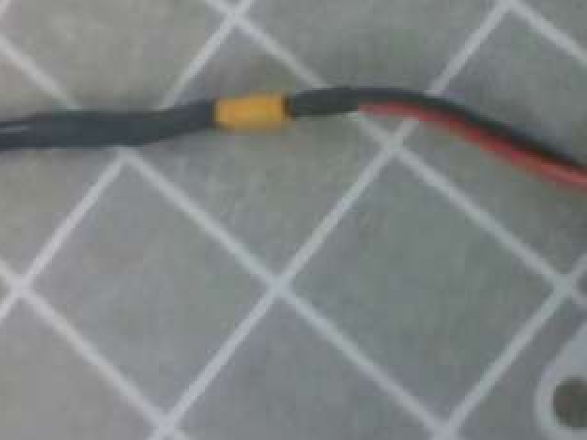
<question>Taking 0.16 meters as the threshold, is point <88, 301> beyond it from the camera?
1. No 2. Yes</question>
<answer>2</answer>
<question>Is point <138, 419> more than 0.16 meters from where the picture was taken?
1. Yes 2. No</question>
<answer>1</answer>
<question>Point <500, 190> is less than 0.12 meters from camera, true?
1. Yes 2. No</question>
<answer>2</answer>
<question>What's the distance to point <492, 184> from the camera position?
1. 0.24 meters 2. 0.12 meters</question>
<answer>1</answer>
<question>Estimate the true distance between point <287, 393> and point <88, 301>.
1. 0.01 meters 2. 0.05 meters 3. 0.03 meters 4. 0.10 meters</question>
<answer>2</answer>
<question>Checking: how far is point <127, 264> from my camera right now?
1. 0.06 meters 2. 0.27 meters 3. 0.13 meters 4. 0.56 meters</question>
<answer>2</answer>
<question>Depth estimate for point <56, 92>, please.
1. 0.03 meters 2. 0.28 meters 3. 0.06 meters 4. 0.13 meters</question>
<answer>2</answer>
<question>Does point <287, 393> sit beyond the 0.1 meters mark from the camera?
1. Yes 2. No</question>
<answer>1</answer>
